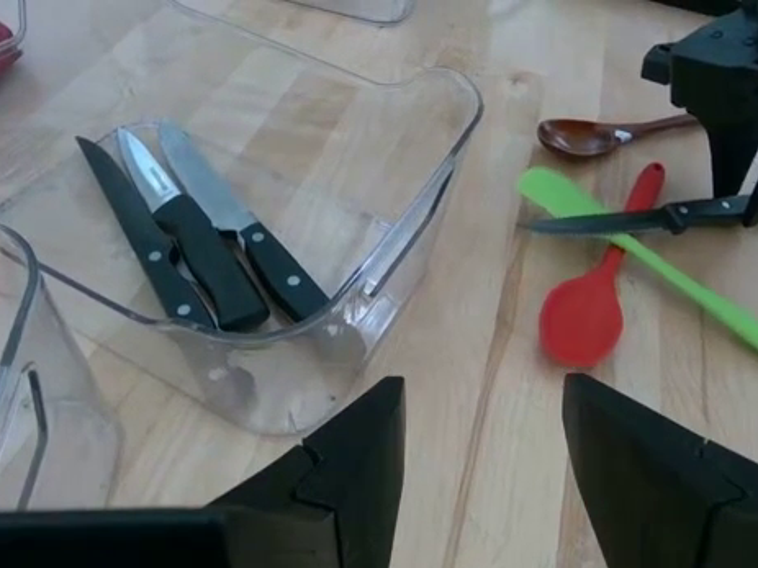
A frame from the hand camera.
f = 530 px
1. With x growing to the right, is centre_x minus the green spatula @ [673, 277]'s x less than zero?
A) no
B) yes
B)
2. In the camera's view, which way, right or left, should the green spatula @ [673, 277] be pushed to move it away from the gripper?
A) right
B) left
A)
